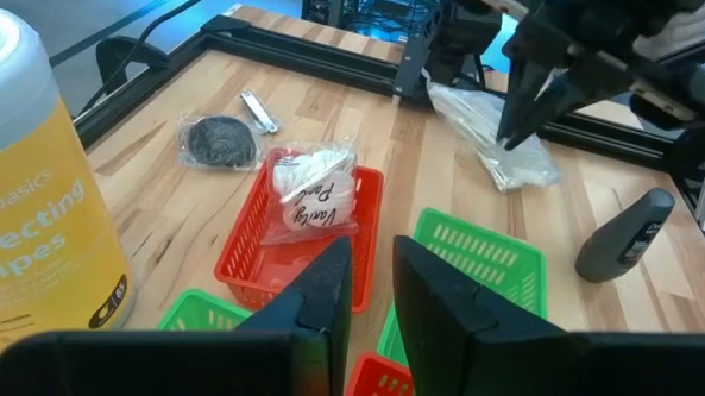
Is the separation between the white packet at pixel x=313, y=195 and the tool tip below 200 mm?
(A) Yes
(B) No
B
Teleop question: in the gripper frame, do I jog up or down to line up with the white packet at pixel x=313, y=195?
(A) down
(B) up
A
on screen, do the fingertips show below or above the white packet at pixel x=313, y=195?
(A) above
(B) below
B
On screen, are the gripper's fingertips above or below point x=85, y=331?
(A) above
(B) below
A
